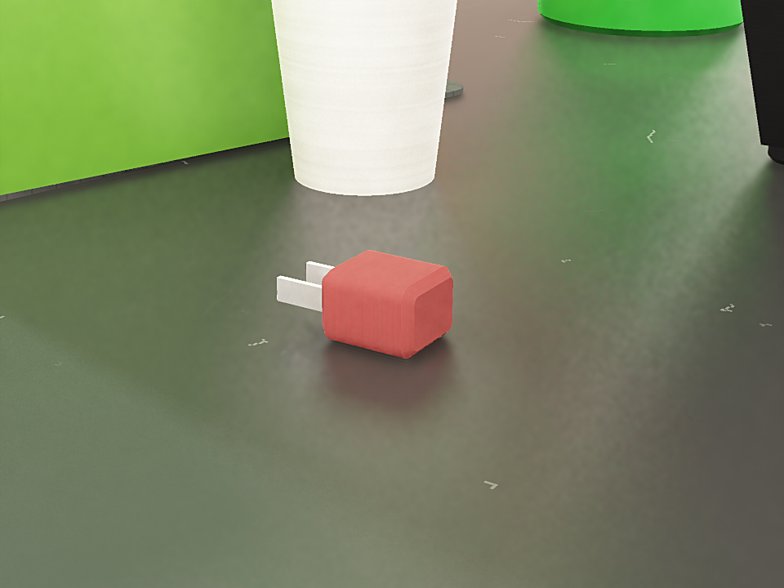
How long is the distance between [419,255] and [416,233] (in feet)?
0.06

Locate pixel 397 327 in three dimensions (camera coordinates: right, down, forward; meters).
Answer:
(0.001, 0.008, 0.326)

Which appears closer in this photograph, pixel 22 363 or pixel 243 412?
pixel 243 412

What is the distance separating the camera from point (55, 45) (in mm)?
443

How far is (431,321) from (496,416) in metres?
0.04

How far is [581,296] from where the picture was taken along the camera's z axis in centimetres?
37.1

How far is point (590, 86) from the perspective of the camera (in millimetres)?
607

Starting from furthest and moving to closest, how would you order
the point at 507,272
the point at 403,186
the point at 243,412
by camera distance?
the point at 403,186 > the point at 507,272 > the point at 243,412

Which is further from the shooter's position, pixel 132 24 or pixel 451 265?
pixel 132 24

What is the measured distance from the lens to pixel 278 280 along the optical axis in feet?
1.14

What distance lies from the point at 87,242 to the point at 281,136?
0.400ft

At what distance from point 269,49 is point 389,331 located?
7.91 inches

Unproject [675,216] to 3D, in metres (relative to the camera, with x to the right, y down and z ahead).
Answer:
(0.090, -0.025, 0.436)

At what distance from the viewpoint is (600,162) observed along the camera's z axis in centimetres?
49.4

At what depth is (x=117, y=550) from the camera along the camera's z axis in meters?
0.25

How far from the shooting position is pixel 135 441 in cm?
29.1

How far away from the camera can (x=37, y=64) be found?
441 mm
